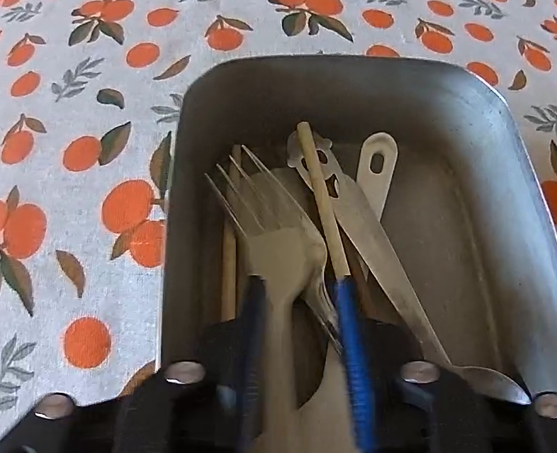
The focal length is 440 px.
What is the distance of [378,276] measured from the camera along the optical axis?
0.521 ft

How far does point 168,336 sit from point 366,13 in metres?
0.233

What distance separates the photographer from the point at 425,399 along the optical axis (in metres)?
0.072

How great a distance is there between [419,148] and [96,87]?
0.575 feet

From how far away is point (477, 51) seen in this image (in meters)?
0.239

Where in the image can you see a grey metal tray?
(533,196)

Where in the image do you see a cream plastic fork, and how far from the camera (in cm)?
[280,337], 13.9 cm

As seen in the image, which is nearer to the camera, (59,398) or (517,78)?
(59,398)

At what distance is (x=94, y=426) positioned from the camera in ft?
0.236

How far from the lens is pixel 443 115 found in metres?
0.173

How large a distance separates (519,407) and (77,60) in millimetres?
268

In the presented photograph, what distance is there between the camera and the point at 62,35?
243 mm

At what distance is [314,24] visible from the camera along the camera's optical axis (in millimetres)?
245

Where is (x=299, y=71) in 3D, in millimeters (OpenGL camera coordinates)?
(8, 59, -160)

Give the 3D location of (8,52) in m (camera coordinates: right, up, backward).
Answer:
(-0.186, 0.111, -0.237)

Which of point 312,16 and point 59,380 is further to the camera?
point 312,16

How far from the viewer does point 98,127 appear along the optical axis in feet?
0.677

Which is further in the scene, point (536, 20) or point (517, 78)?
point (536, 20)

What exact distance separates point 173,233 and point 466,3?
10.71 inches
